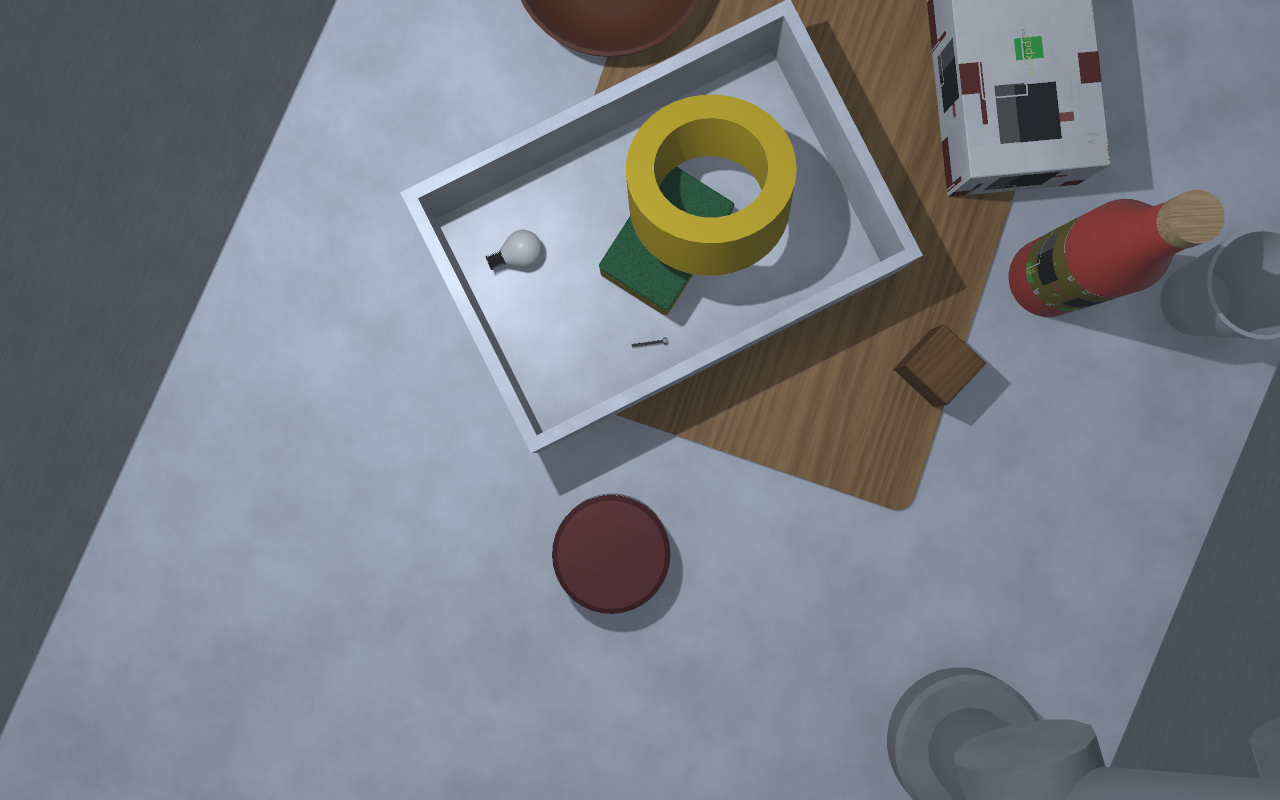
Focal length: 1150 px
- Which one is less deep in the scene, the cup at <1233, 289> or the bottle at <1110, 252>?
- the bottle
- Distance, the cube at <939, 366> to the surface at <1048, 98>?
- approximately 20.1cm
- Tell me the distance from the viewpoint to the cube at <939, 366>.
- approximately 82.0cm
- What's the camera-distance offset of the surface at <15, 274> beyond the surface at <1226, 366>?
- approximately 70.9cm
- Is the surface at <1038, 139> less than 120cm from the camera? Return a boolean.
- true
